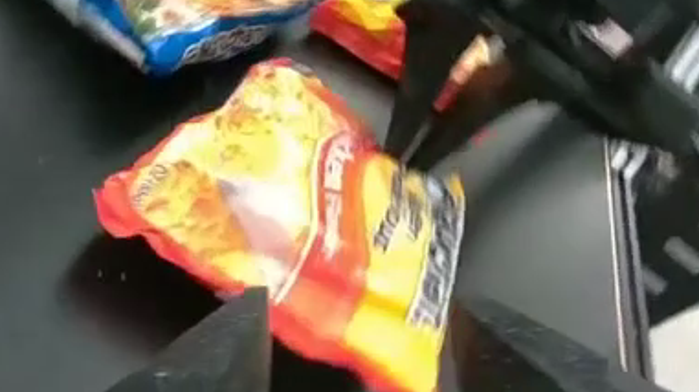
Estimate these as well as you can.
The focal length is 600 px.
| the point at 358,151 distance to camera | 0.23 m. |
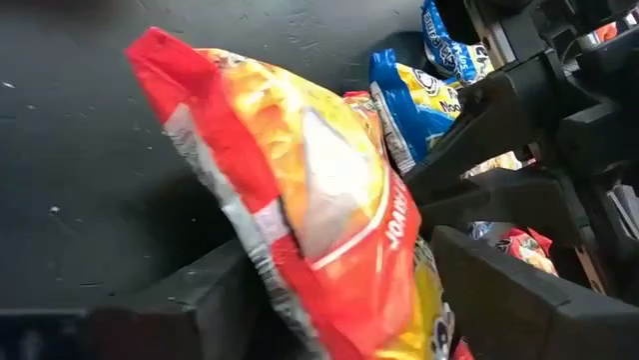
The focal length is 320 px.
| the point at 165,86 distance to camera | 0.08 m. |
